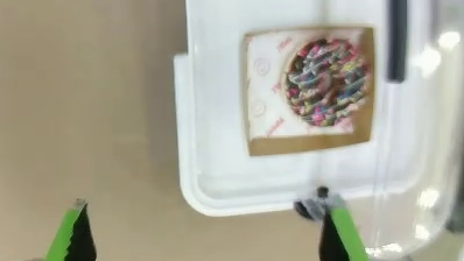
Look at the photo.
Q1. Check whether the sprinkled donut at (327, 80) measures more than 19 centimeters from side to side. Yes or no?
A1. No.

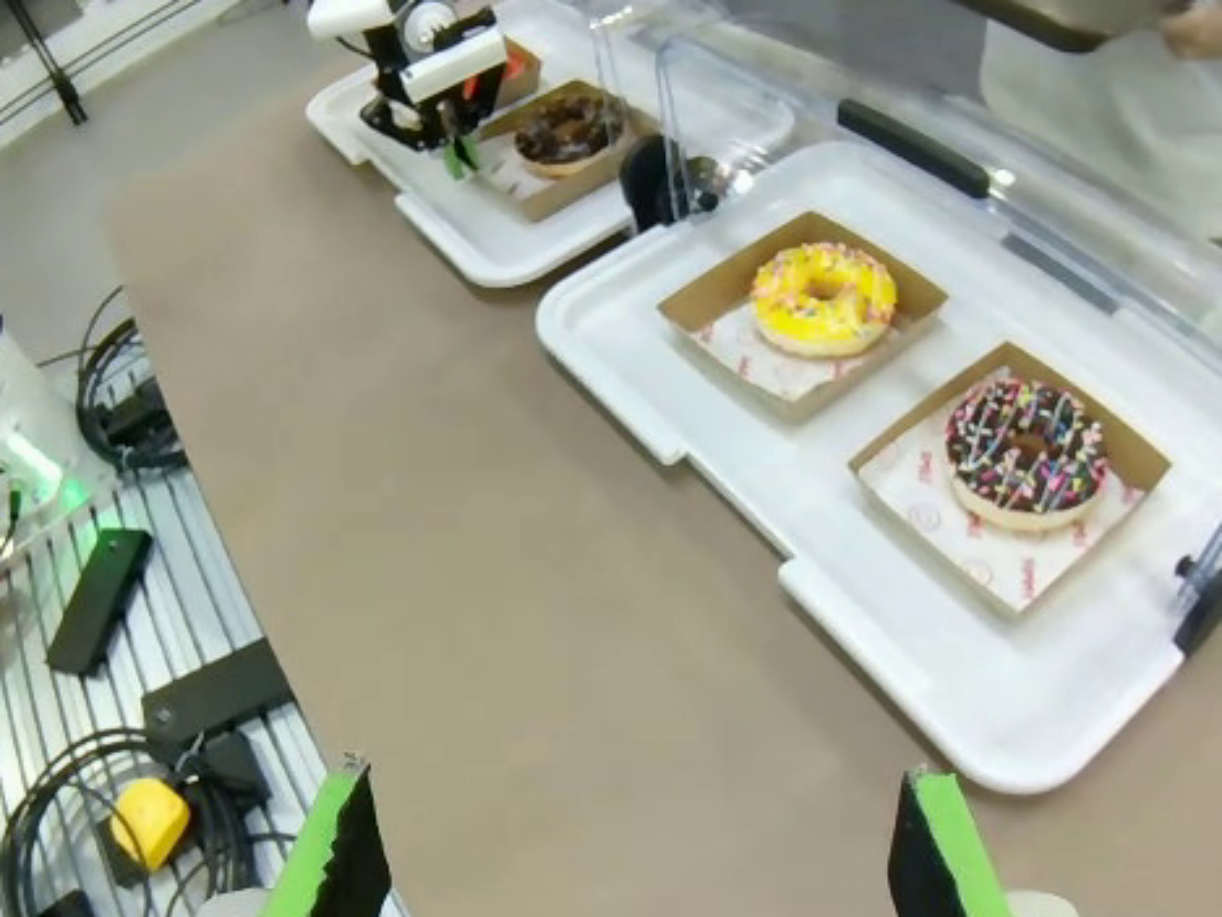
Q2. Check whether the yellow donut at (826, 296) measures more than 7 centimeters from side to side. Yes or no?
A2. Yes.

